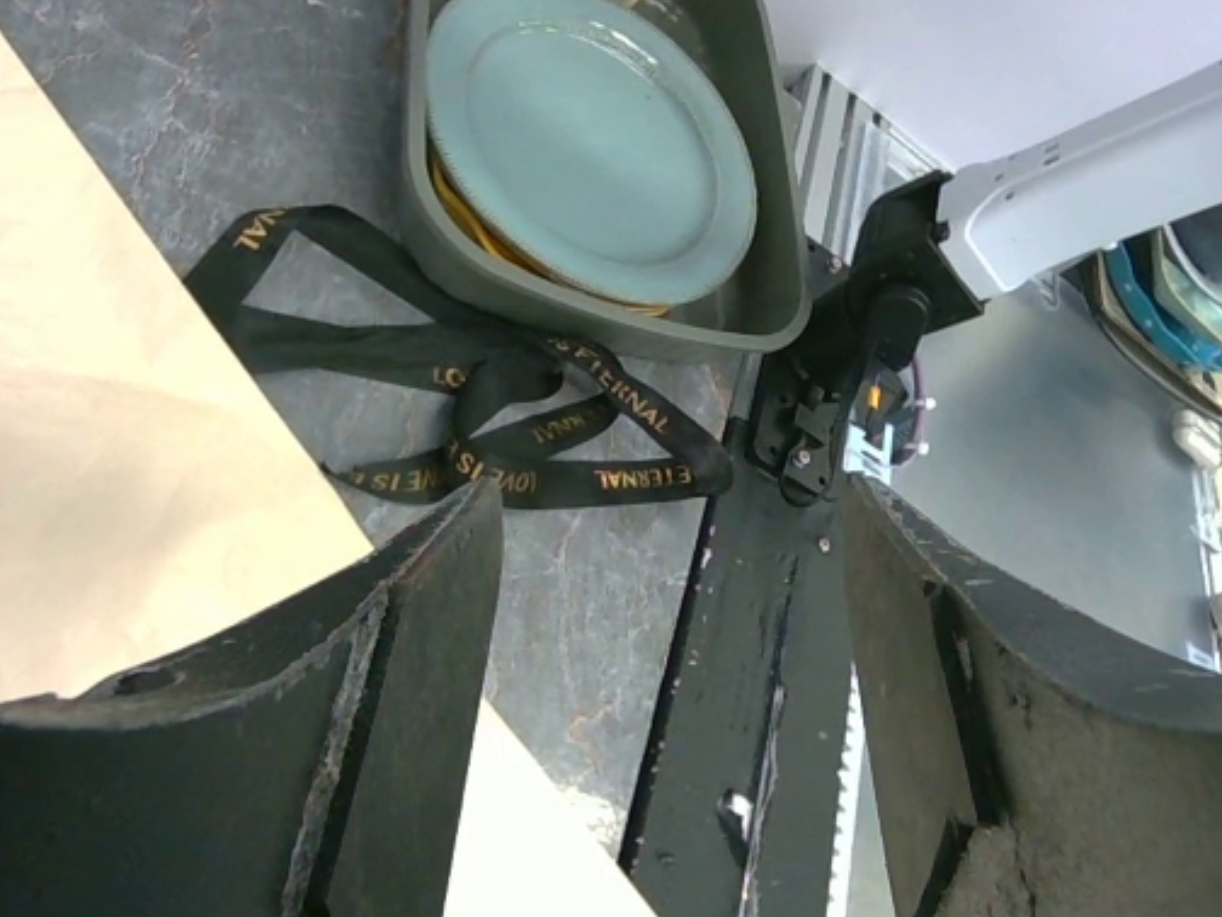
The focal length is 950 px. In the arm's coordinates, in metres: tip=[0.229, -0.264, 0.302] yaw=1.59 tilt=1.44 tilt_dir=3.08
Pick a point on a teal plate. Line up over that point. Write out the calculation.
Teal plate: pixel (583, 134)
Going straight down, the gripper lands at: (268, 759)
Error right in the image ≈ 0.097 m
Error up in the image ≈ 0.352 m
Image right, in the arm's axes = (cos(yaw), sin(yaw)) = (cos(1.59), sin(1.59)) = (-0.019, 1.000)
Image up, in the arm's axes = (-sin(yaw), cos(yaw)) = (-1.000, -0.019)
Move = error right × image right + error up × image up = 0.097 × (-0.019, 1.000) + 0.352 × (-1.000, -0.019) = (-0.354, 0.090) m
Target = tip + move = (0.229, -0.264) + (-0.354, 0.090) = (-0.125, -0.174) m
Distance to move = √((-0.354)² + 0.090²) = 0.365 m
Lined up before the move (within 0.02 m)? 0.365 ≥ 0.02, so no
